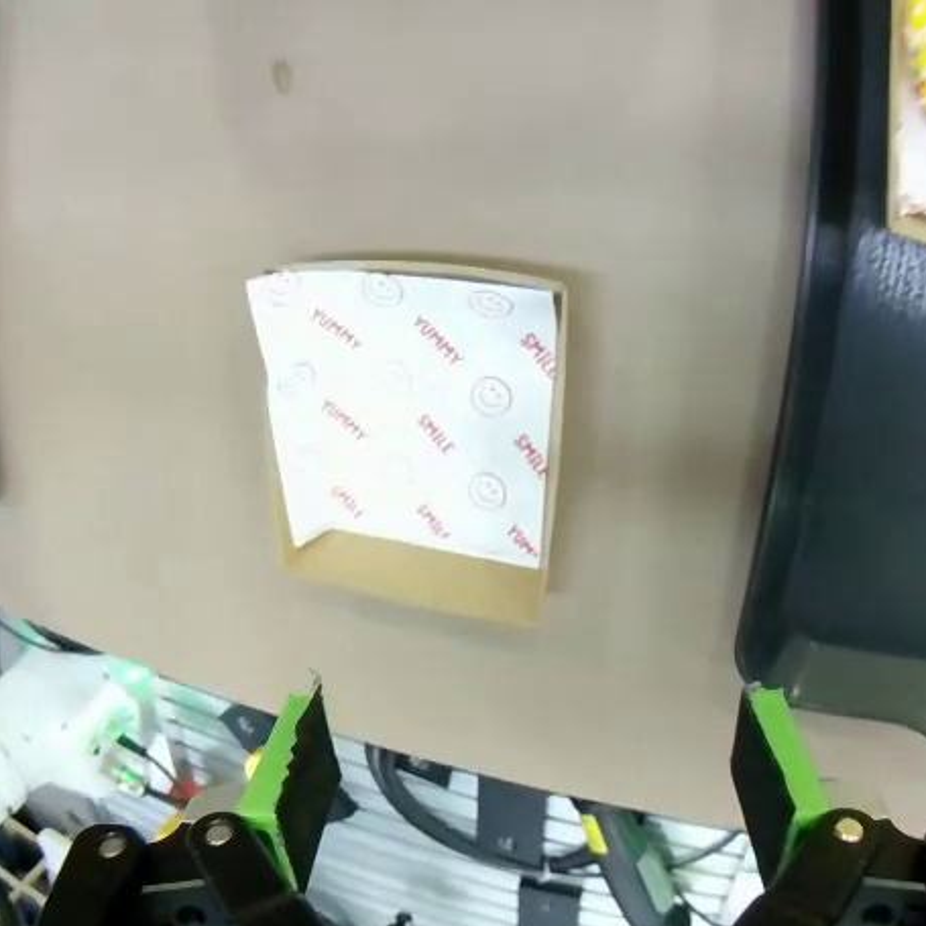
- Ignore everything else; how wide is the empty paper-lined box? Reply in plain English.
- About 0.127 m, judging by the image.
